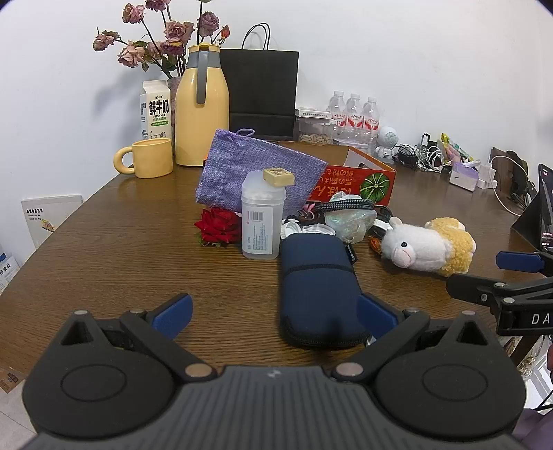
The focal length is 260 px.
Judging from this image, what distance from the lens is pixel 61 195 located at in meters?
0.804

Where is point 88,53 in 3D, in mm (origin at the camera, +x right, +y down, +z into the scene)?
(-677, -641, 572)

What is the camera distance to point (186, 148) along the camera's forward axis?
57.5cm

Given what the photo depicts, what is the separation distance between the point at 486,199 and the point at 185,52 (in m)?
0.988

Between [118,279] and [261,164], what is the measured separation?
0.203m

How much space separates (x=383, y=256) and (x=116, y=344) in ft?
0.968

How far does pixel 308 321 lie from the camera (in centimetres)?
17.6

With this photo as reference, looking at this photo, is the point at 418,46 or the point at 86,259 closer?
the point at 86,259

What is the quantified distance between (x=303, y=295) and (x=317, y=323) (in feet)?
0.093

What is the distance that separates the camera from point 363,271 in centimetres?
27.2

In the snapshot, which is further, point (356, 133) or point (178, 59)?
point (356, 133)

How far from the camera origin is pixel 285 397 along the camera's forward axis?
0.164 ft

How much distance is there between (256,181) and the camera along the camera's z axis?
0.256 metres

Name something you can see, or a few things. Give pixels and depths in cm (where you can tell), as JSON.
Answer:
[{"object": "yellow jug", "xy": [202, 107], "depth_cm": 52.9}, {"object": "yellow mug", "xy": [148, 156], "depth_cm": 49.5}, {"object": "purple woven pouch", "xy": [230, 164], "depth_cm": 27.7}, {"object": "clear plastic canister", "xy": [262, 215]}, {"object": "navy zip case", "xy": [320, 283], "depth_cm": 20.7}, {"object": "milk carton", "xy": [155, 111], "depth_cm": 58.7}]

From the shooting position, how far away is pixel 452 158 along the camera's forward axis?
82.8cm

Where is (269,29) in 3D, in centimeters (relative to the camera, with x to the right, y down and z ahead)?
(-1.9, -59.4, 59.1)

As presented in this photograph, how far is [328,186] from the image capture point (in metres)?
0.411

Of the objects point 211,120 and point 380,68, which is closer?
point 211,120
